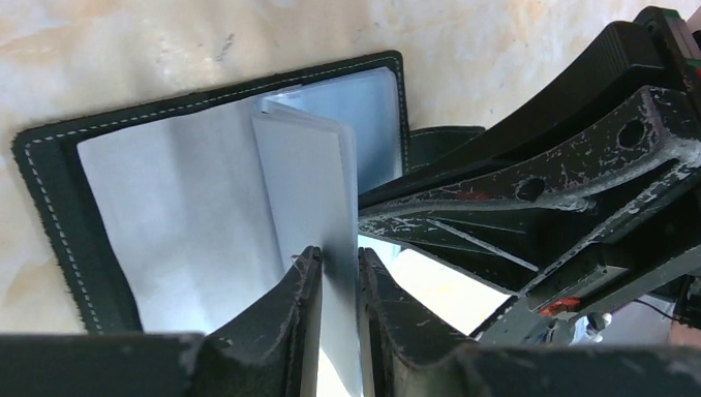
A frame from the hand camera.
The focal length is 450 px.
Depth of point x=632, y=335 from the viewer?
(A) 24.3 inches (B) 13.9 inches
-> A
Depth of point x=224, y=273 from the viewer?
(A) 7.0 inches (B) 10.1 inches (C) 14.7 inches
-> A
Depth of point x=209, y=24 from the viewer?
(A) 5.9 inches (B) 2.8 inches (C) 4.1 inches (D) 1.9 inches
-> A
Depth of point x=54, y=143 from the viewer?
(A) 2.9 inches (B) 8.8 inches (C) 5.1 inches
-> C
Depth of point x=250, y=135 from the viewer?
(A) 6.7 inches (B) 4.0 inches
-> A
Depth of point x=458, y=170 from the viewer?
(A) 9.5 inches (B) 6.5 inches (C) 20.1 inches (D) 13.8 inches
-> B
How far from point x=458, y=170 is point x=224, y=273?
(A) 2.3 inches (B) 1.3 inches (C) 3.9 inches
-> C
